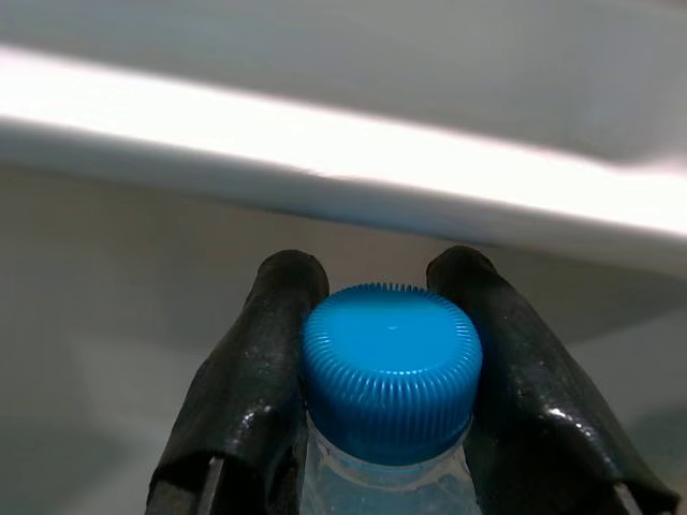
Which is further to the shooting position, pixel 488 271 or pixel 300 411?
pixel 488 271

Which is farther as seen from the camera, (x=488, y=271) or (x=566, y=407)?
(x=488, y=271)

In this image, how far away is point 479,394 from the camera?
0.07m

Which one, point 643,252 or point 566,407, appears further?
point 643,252

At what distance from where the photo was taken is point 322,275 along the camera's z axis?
8.9 centimetres

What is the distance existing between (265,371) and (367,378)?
0.01 meters

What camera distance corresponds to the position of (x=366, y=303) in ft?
0.24

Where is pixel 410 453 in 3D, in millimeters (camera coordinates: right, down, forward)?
(10, 28, 61)

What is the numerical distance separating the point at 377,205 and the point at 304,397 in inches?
1.33

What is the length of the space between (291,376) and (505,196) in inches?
1.86

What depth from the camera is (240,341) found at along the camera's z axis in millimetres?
62

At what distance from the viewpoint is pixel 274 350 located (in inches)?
2.40

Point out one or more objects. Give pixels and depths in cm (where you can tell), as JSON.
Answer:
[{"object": "clear bottle", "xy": [376, 483]}, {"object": "blue cap", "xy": [391, 371], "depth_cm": 5.9}]

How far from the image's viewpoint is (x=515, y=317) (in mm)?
67

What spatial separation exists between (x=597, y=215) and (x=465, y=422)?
42 mm

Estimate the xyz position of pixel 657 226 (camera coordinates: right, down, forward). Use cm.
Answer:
(5.5, -0.5, 7.4)

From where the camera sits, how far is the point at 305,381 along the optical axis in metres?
0.06

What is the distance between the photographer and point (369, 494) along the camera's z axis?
0.07m
